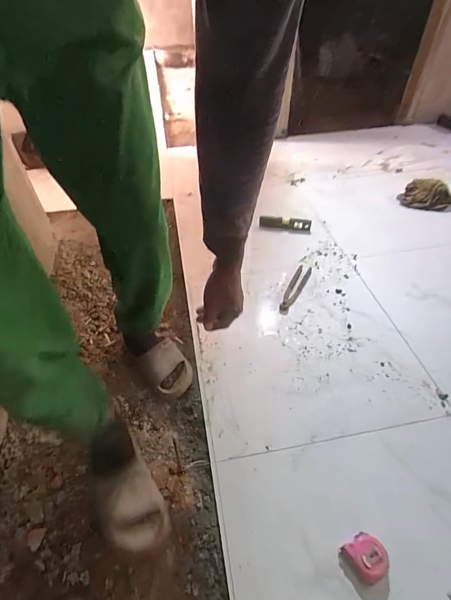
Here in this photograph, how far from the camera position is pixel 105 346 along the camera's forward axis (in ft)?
3.25

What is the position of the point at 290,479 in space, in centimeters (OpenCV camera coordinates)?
(14.2, 39.7, 69.9)

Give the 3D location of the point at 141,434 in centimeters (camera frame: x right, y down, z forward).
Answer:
(-20.8, 33.2, 78.0)

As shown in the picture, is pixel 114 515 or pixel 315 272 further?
pixel 315 272

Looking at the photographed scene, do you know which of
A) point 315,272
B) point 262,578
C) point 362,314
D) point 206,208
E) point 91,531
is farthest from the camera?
point 315,272

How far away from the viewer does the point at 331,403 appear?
2.665ft

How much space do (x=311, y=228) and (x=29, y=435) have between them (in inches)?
46.66

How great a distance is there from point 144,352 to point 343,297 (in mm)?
661

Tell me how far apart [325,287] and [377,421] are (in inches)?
17.89

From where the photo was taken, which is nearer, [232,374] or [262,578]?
[262,578]

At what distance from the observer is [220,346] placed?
3.107 feet

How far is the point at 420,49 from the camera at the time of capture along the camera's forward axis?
6.905ft

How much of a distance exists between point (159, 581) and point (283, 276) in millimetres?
872

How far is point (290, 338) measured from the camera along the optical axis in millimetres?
962

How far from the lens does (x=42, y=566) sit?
62.3 centimetres

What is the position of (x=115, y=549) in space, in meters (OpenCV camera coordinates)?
(-0.222, 0.505, 0.632)

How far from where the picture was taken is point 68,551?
0.64 m

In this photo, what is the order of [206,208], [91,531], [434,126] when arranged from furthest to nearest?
[434,126] → [91,531] → [206,208]

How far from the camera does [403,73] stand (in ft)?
7.04

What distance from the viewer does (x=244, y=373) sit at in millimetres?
886

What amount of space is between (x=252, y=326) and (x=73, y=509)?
2.141 ft

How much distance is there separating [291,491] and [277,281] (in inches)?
25.31

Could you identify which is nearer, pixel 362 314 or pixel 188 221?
pixel 362 314
